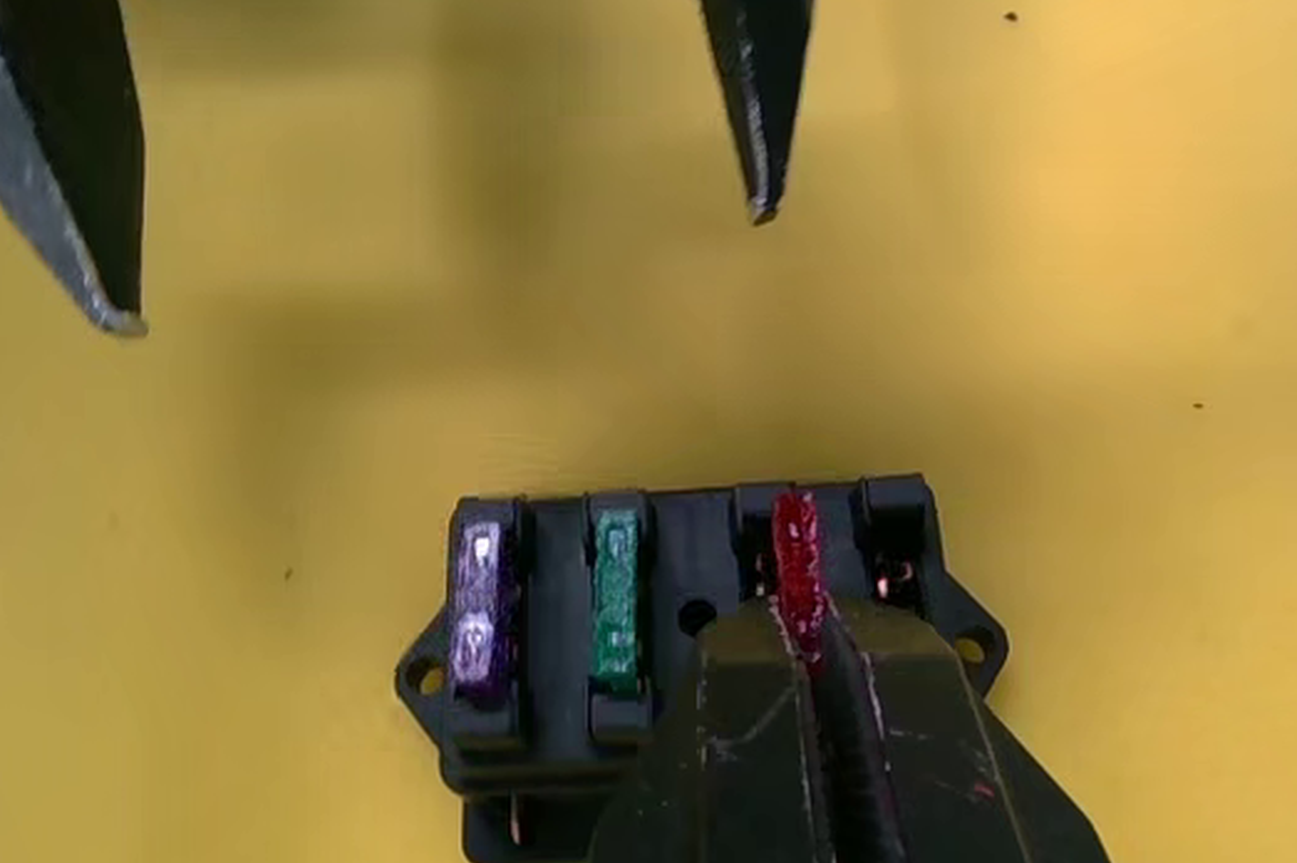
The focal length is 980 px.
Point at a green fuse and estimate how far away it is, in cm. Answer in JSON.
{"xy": [613, 650], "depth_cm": 12.0}
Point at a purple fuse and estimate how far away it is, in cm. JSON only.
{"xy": [482, 588], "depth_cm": 12.1}
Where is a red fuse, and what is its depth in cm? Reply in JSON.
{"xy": [797, 529], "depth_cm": 10.6}
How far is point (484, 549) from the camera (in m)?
0.123
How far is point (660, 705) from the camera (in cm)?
12.2
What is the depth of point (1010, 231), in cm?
16.1
